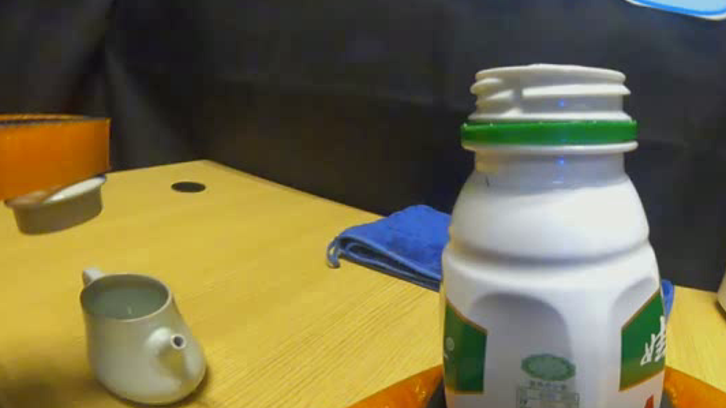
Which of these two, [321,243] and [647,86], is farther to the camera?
[321,243]

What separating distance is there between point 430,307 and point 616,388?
1.042 ft

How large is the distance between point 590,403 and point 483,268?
3.7cm

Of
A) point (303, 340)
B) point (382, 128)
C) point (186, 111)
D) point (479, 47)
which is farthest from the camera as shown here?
point (186, 111)

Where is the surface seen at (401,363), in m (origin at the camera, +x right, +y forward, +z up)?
(0.019, 0.293, -0.128)

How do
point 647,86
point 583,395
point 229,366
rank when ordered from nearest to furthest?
point 583,395, point 229,366, point 647,86

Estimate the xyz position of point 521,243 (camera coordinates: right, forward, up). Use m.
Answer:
(0.027, 0.070, -0.008)

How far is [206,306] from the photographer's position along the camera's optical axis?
1.134 feet

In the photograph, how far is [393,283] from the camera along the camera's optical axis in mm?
423

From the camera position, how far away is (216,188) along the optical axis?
690 mm

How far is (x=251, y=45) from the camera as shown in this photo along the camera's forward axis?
0.668 meters

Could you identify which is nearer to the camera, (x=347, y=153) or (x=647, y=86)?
(x=647, y=86)

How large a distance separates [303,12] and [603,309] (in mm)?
662

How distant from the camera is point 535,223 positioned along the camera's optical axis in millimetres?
70

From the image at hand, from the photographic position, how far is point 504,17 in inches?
17.92

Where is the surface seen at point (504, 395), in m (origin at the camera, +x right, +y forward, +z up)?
(0.024, 0.074, -0.043)

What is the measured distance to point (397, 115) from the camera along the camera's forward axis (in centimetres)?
56.9

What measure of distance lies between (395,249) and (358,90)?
27.5 centimetres

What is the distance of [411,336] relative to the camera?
12.98 inches

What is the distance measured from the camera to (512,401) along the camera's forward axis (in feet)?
0.241

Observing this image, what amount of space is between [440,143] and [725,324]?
42.4 centimetres

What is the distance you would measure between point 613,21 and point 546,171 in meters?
0.456

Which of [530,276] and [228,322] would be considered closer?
[530,276]
